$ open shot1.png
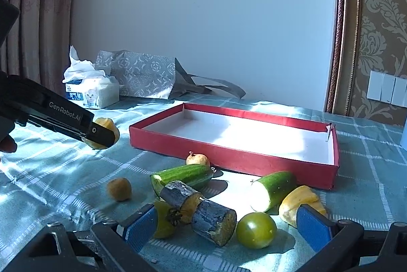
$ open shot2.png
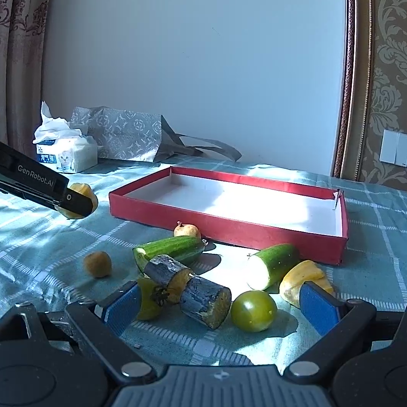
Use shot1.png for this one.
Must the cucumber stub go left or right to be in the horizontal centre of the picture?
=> left
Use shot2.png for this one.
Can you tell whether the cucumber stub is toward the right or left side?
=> right
